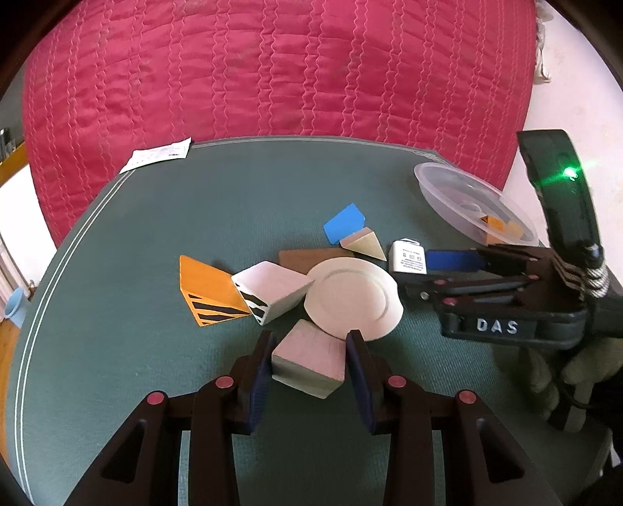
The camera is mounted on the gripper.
depth of the white striped block at [273, 292]
Use a full sentence.

The z-distance from the camera to the white striped block at [273, 292] is 0.132 m.

Tell me the distance between the camera and the orange striped block at [208, 290]. Use a full sentence.

By my estimate, the orange striped block at [208, 290] is 0.132 m from the camera.

what's the gap in depth from the pink block at [310, 360] to the brown block at [302, 259]
Use a full sentence.

The depth gap between the pink block at [310, 360] and the farther brown block at [302, 259] is 0.073 m.

What depth does the camera see the small white plate at [352, 298] at? Use a full sentence.

The range from the camera to the small white plate at [352, 298] is 0.148 m.

what's the real distance the pink block at [310, 360] to the brown block at [302, 259]
Use a full sentence.

distance from the pink block at [310, 360] to the brown block at [302, 259] is roughly 0.089 m

The tan wedge at [366, 243] and the blue block at [345, 226]: which of them is farther from the lens? Use a full sentence.

Of the tan wedge at [366, 243] and the blue block at [345, 226], the more distant from the viewpoint is the blue block.

From the camera, how far is the white paper slip at [156, 156]? Use a full sentence.

From the viewpoint of this photo, the white paper slip at [156, 156] is 0.357 m away.

Is distance camera to the green cloth at [156, 234] smaller than 0.29 m? Reply YES or NO.

YES.

